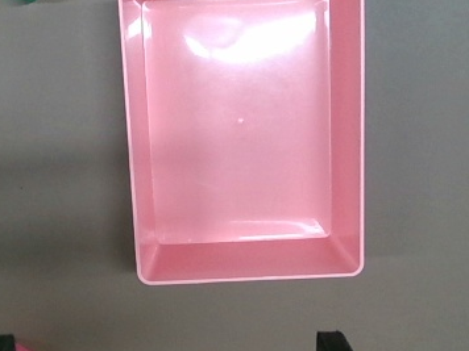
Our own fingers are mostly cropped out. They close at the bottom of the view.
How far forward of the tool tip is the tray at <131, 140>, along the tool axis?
37.4 centimeters.
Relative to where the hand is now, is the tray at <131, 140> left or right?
Left.
